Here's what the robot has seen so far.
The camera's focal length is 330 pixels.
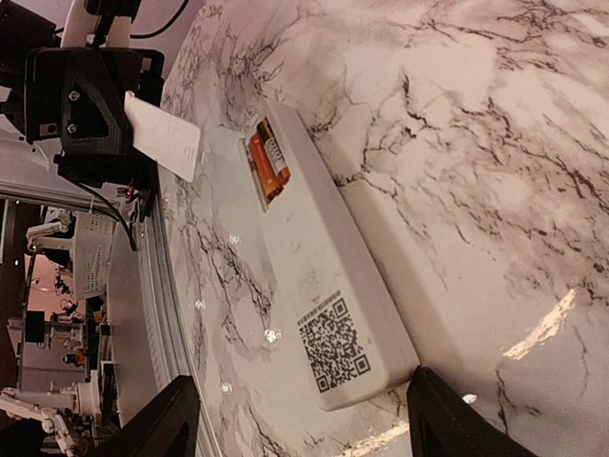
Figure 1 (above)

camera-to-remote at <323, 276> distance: 11.1 centimeters
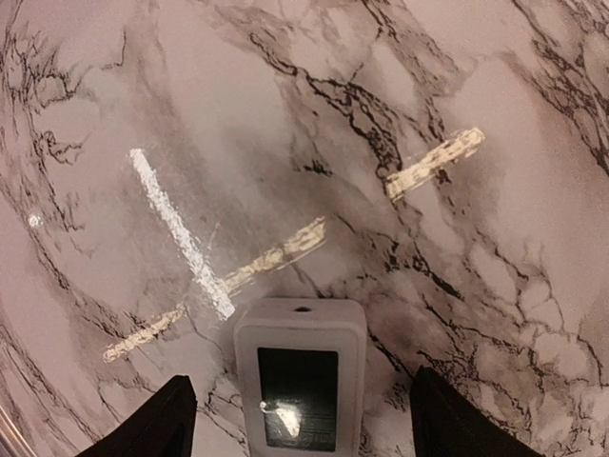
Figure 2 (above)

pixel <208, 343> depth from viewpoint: 10.7 centimeters
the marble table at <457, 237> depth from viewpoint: 8.8 centimeters
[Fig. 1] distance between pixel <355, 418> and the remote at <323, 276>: 6.2 centimeters
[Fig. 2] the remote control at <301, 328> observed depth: 8.1 centimeters
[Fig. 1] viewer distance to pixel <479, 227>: 9.0 centimeters
